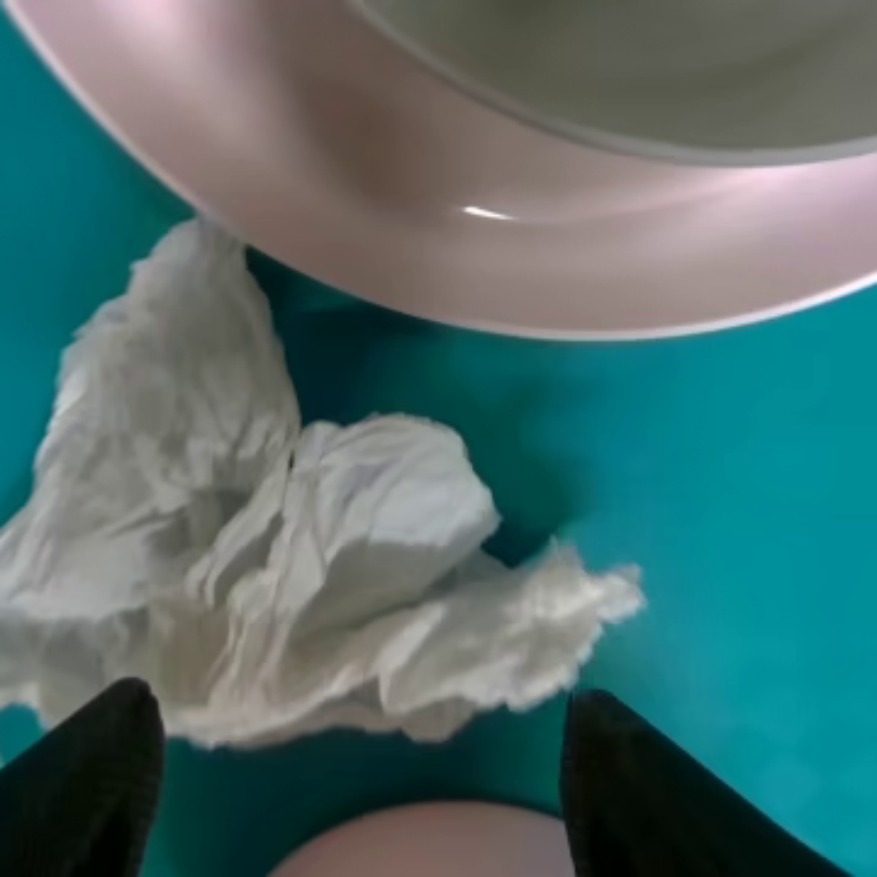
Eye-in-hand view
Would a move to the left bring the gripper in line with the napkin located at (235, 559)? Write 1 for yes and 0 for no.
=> 1
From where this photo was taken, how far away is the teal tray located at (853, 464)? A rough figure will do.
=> 14 centimetres
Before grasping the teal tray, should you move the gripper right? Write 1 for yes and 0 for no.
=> 1
